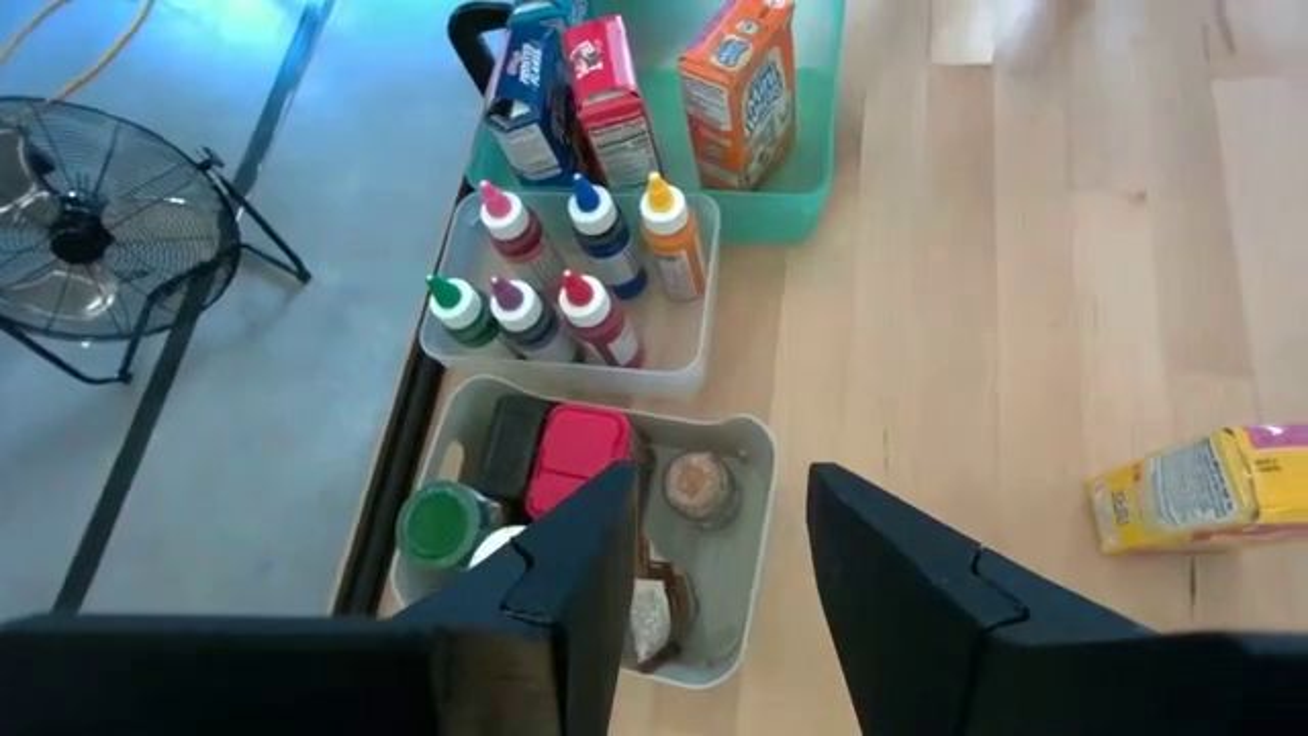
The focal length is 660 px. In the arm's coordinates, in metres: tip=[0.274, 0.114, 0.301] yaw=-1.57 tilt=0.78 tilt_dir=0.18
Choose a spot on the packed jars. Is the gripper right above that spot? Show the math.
Packed jars: at (583, 452)
Going straight down, the gripper lands at: (773, 619)
Gap right in the picture ≈ -0.094 m
Gap up in the picture ≈ 0.081 m
Picture right, in the arm's axes = (cos(yaw), sin(yaw)) = (cos(-1.57), sin(-1.57)) = (0.001, -1.000)
Picture up, in the arm's axes = (-sin(yaw), cos(yaw)) = (1.000, 0.001)
Move = gap right × picture right + gap up × picture up = -0.094 × (0.001, -1.000) + 0.081 × (1.000, 0.001) = (0.081, 0.094) m
Target = tip + move = (0.274, 0.114) + (0.081, 0.094) = (0.355, 0.208) m
Length of the move = √(0.081² + 0.094²) = 0.124 m
Lined up (within 0.02 m)? 0.124 ≥ 0.02, so no
